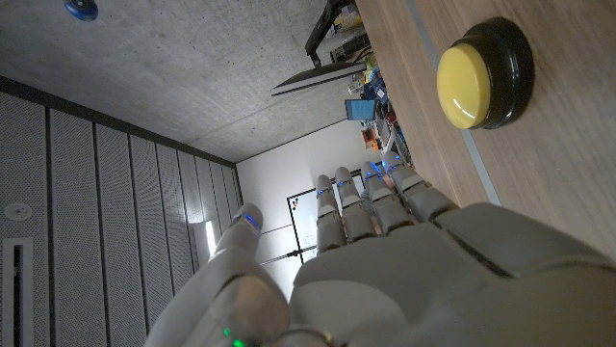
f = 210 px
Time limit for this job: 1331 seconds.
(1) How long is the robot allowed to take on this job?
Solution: The robot is allowed 1331 seconds for this job.
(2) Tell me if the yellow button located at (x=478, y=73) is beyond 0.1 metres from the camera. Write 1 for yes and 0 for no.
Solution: 1
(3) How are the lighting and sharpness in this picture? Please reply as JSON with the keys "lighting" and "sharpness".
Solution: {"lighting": "indoor, fairly even, with a bright lamp on one side", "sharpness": "mostly clear, with distant items a little soft"}
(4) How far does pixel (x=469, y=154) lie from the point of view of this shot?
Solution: Approx. 0.28 metres
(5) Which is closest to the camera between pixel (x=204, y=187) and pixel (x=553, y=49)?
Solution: Pixel (x=553, y=49)
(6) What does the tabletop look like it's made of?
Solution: The tabletop looks like light-coloured wood or a wood-effect laminate.
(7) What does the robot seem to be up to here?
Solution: It seems to be reaching its hand toward a round push button on the table, perhaps to press it.
